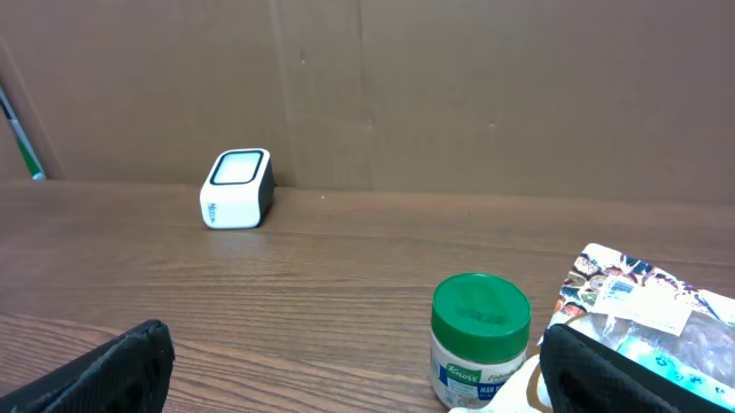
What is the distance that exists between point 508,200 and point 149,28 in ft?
2.20

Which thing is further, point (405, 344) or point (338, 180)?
point (338, 180)

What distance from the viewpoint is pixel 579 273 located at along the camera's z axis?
28.1 centimetres

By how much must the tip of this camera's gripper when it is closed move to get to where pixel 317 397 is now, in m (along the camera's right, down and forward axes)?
(-0.036, 0.115, 0.195)

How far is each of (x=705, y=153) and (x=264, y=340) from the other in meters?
0.61

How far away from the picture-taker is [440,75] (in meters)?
0.55

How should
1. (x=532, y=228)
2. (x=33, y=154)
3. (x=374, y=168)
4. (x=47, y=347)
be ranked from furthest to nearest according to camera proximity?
(x=33, y=154) > (x=374, y=168) > (x=532, y=228) > (x=47, y=347)

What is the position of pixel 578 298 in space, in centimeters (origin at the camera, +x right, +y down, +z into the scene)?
(15.2, 6.7, 26.3)

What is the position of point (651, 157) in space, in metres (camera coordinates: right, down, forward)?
(0.408, -0.067, 0.523)

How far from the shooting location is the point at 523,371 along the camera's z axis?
9.11 inches

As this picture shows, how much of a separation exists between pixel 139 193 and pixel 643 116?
0.86 meters

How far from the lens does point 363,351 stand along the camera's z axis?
32.7cm

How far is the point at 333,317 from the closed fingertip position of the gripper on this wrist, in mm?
286

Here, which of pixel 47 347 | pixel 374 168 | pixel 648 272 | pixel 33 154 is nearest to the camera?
pixel 648 272

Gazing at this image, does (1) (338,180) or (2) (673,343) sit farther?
(1) (338,180)

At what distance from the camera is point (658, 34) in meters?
0.46

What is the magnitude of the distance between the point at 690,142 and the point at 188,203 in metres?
0.78

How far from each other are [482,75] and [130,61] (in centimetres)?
62.8

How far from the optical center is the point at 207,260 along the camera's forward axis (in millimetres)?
481

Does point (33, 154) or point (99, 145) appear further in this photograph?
point (33, 154)

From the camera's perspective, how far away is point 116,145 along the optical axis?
784 mm

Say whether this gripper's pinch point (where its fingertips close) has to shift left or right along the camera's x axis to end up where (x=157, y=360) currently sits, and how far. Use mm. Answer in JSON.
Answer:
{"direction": "left", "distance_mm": 48}

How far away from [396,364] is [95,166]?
0.84m

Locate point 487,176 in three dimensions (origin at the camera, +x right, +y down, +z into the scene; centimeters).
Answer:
(19.8, -4.7, 59.7)

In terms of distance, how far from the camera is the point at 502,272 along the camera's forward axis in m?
0.41

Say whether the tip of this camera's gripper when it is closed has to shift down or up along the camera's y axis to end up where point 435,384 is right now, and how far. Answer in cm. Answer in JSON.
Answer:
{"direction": "down", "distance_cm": 9.7}

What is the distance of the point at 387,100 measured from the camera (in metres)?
0.59
